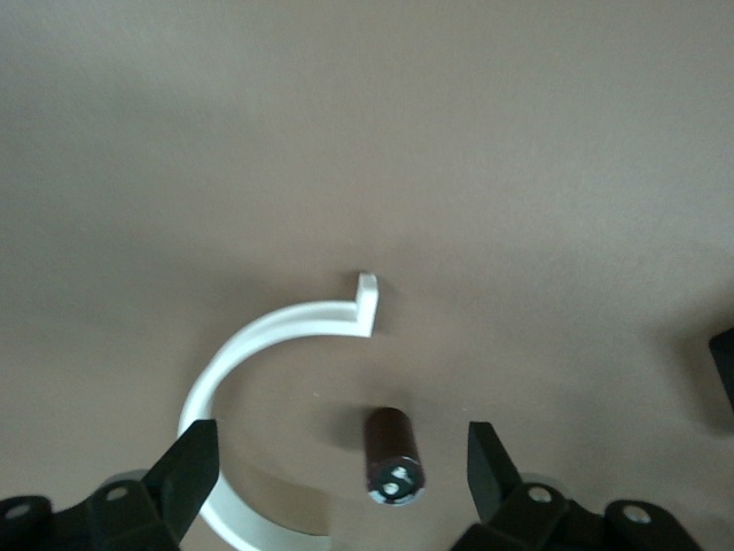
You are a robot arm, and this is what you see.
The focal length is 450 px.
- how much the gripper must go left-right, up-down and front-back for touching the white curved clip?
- 2 inches left / 1 inch up / 2 inches forward
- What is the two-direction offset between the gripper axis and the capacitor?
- 1 inch right / 1 inch down
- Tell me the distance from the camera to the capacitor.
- 9 inches
